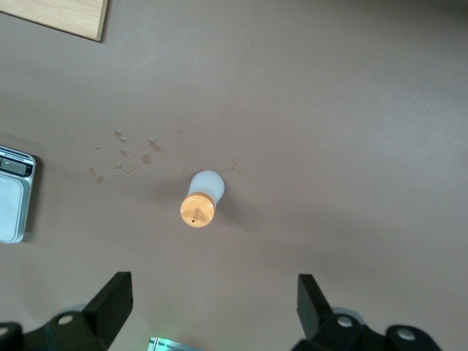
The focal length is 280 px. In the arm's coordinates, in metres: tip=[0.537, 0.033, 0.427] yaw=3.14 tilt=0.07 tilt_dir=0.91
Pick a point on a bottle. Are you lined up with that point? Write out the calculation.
Bottle: at (207, 186)
Spot straight below the gripper: (237, 170)
Offset right in the image ≈ -0.052 m
Offset up in the image ≈ -0.016 m
Image right, in the arm's axes = (cos(yaw), sin(yaw)) = (cos(3.14), sin(3.14)) = (-1.000, 0.002)
Image up, in the arm's axes = (-sin(yaw), cos(yaw)) = (-0.002, -1.000)
Move = offset right * image right + offset up * image up = -0.052 * (-1.000, 0.002) + (-0.016) * (-0.002, -1.000) = (0.052, 0.016) m
New position = tip + move = (0.537, 0.033) + (0.052, 0.016) = (0.589, 0.049) m
Distance to move = sqrt(0.052^2 + 0.016^2) = 0.054 m
Lined up (within 0.02 m)? 0.054 >= 0.02, so no
